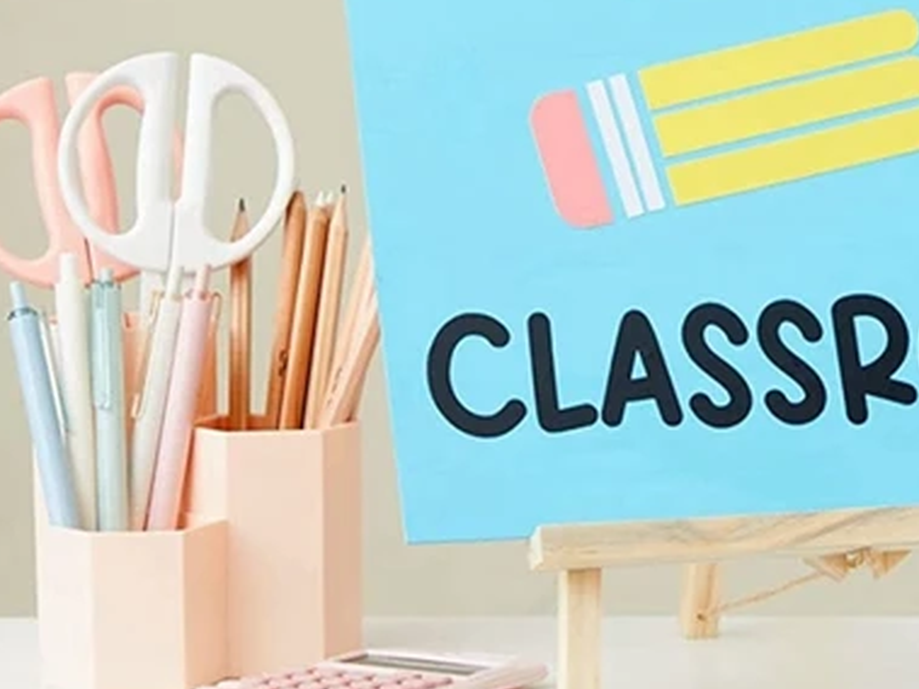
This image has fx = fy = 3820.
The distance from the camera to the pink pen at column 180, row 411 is 1.39 m.
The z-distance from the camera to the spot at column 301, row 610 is 1.41 m.
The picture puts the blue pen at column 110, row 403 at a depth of 1.38 m.
